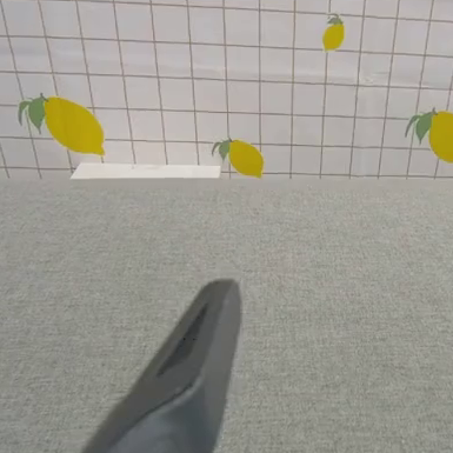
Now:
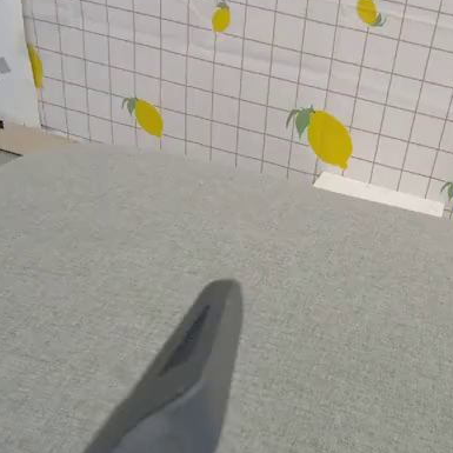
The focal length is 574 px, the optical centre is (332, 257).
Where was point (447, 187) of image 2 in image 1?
[217, 148]
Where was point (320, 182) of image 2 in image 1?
[79, 175]
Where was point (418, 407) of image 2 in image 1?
[89, 401]
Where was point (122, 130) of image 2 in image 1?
out of view
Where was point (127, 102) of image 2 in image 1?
out of view
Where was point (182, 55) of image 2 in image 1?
out of view
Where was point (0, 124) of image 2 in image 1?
out of view
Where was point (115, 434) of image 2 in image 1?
on the gripper
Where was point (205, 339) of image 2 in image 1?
on the gripper
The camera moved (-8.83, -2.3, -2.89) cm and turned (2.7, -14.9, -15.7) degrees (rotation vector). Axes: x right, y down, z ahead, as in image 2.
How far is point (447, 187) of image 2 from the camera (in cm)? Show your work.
Same point in image 1: (217, 148)
Lens distortion: small
Without the rotation = (217, 148) rotated by (-2.7, 14.9, 15.7) degrees = (396, 170)
Parallax in x = 396 - 447 = -51 px
Pixels from centre = 396 - 332 = 64 px
Depth = (focal length * move right - pixels from centre * move ahead) / parallax = (574 * (-8.83) - 64 * (-2.89)) / (-51) = (-5068.42 - (-184.96)) / (-51) = -4883.46 / (-51) = 95.8 cm
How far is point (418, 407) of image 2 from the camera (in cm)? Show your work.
Same point in image 1: (89, 401)
Lens distortion: small
Without the rotation = (89, 401) rotated by (-2.7, 14.9, 15.7) degrees = (217, 370)
Parallax in x = 217 - 418 = -201 px
Pixels from centre = 217 - 332 = -115 px
Depth = (focal length * move right - pixels from centre * move ahead) / parallax = (574 * (-8.83) - (-115) * (-2.89)) / (-201) = (-5068.42 - 332.35) / (-201) = -5400.77 / (-201) = 26.9 cm
